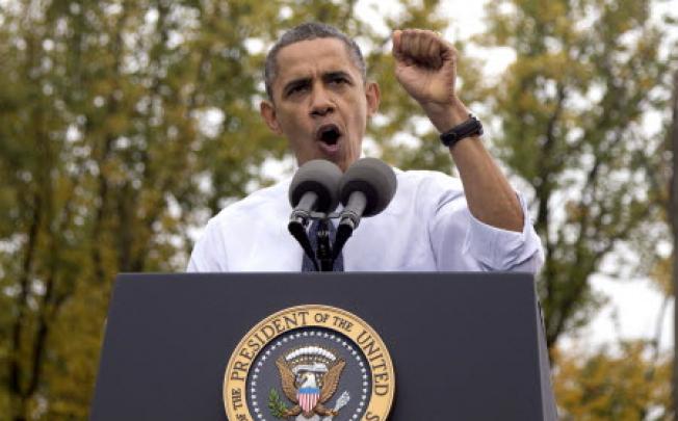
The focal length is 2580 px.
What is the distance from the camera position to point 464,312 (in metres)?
5.36

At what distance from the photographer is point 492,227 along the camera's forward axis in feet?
21.1

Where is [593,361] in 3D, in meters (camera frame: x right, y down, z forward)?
(3.25, 1.93, 32.94)

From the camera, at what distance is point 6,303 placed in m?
31.0

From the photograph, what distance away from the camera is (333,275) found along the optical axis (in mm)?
5461

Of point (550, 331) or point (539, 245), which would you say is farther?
point (550, 331)

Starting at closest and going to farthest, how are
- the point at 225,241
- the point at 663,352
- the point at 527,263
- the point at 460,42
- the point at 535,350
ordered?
the point at 535,350 → the point at 527,263 → the point at 225,241 → the point at 460,42 → the point at 663,352

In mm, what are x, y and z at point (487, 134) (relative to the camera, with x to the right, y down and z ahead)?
(1812, -928, 31547)

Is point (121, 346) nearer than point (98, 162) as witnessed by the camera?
Yes

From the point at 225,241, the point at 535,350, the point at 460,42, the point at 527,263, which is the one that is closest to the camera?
the point at 535,350

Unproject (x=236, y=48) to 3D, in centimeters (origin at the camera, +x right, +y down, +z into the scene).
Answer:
(-122, -194, 3080)

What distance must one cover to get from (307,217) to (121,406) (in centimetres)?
71

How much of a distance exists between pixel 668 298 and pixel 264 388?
89.6 ft

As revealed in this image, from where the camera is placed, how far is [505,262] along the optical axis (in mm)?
6488

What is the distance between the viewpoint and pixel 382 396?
522cm

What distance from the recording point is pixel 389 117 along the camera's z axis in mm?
29937

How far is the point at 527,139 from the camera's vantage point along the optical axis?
3097 cm

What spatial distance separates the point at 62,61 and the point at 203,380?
26.8 metres

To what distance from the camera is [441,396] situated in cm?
524

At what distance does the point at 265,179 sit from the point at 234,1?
85.8 inches

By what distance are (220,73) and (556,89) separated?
4.34 meters

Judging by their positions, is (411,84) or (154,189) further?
(154,189)

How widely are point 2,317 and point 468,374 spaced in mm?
26173
